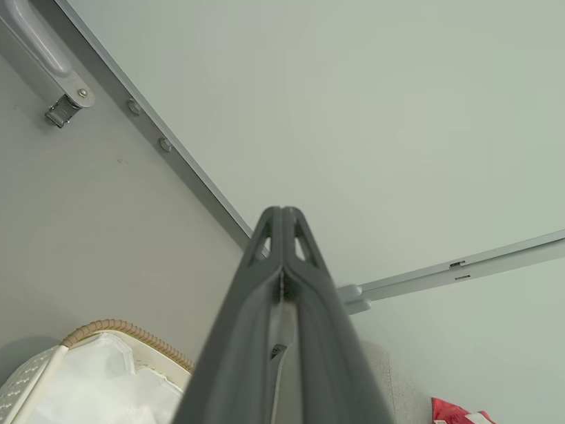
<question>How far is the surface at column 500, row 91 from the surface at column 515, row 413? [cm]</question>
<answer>114.7 centimeters.</answer>
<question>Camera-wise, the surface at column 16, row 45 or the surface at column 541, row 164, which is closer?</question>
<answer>The surface at column 16, row 45.</answer>
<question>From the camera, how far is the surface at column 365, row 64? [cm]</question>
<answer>56.9 centimeters.</answer>
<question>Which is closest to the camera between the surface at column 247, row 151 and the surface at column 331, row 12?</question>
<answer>The surface at column 331, row 12.</answer>
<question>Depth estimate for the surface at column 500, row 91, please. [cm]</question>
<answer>55.5 centimeters.</answer>
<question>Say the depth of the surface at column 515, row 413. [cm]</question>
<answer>112.2 centimeters.</answer>
